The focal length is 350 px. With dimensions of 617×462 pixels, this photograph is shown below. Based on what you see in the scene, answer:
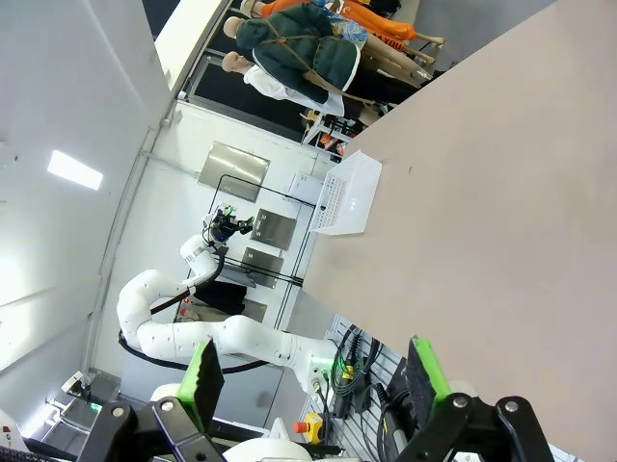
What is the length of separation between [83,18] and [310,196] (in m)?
3.252

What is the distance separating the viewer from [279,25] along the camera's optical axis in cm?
187.7

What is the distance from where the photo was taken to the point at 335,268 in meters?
1.000

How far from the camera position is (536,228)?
13.96 inches

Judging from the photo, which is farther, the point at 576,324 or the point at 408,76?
the point at 408,76

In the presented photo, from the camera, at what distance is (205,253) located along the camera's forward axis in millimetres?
1282

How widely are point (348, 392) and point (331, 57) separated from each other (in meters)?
1.867

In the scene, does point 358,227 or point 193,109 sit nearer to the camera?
point 358,227

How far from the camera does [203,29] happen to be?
3.673 meters

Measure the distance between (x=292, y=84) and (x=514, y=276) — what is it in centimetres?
203.4

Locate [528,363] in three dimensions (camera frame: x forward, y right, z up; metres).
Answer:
(0.307, 0.234, -0.127)

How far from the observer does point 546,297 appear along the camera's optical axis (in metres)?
0.314

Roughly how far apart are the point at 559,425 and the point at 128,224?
15.246ft

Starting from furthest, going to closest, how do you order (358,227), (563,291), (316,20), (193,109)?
(193,109), (316,20), (358,227), (563,291)

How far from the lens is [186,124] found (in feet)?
13.906

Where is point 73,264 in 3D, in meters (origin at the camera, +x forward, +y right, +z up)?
(2.884, -2.300, -0.192)

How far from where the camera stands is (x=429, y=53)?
9.160 feet

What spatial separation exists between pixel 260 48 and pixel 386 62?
1.009 meters

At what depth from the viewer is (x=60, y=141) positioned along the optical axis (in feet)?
6.414

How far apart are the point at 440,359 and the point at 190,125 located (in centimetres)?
452.6

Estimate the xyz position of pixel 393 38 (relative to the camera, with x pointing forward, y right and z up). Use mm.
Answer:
(2627, 737, 1803)

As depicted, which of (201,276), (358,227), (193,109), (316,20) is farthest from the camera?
(193,109)

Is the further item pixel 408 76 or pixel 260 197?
pixel 260 197
